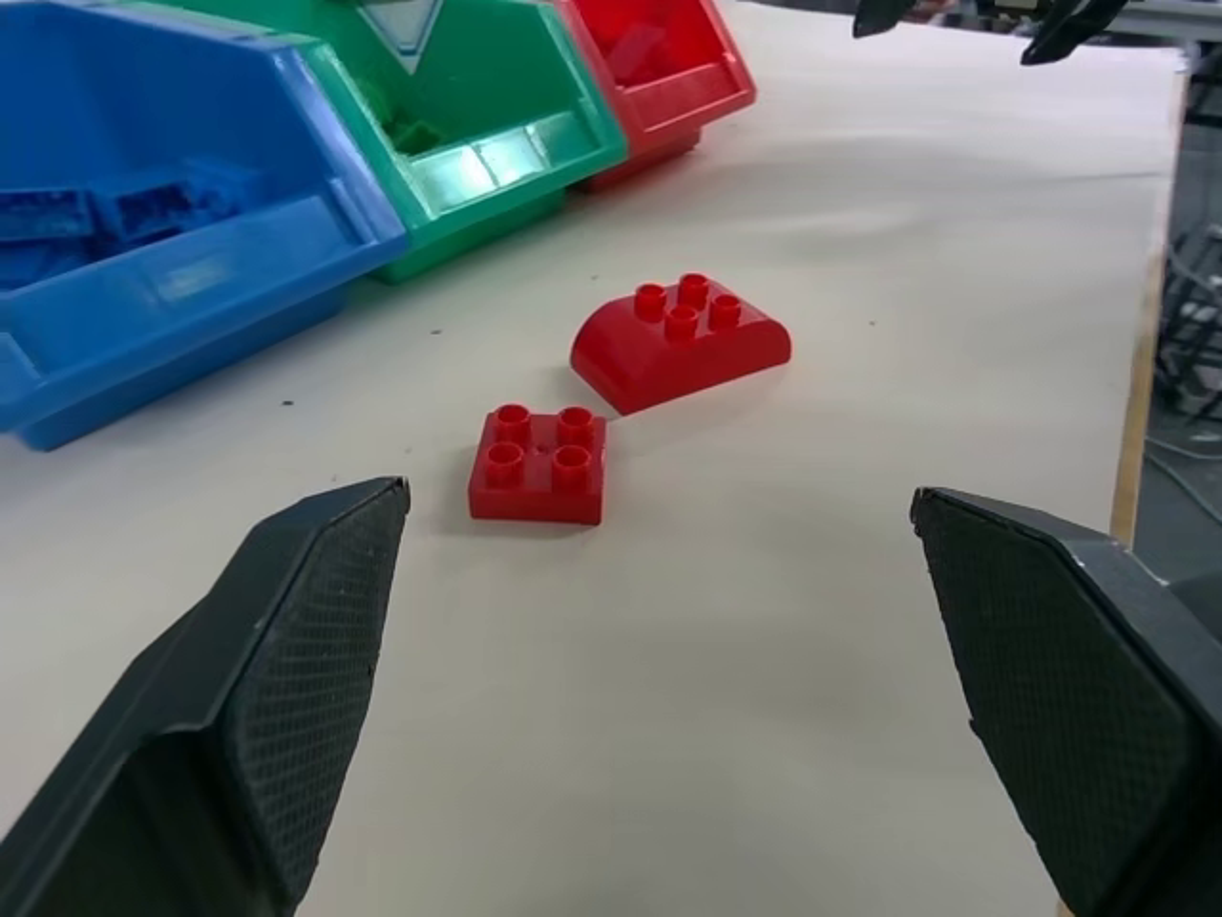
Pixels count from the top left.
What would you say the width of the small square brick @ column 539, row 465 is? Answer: 0.031m
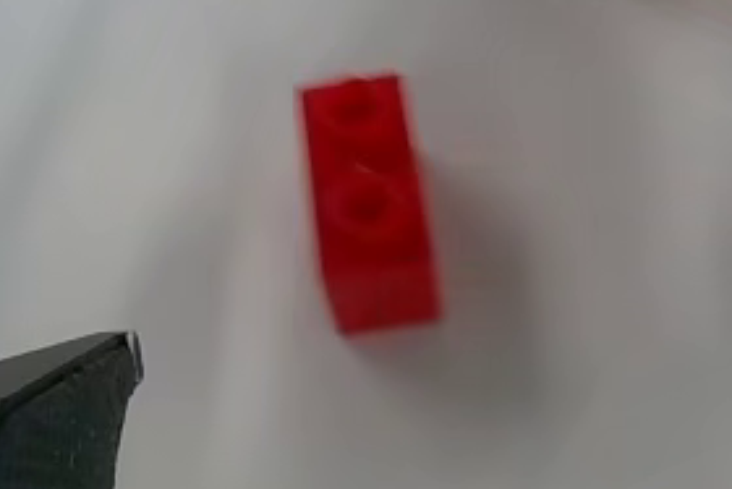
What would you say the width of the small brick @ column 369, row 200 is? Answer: 0.016m
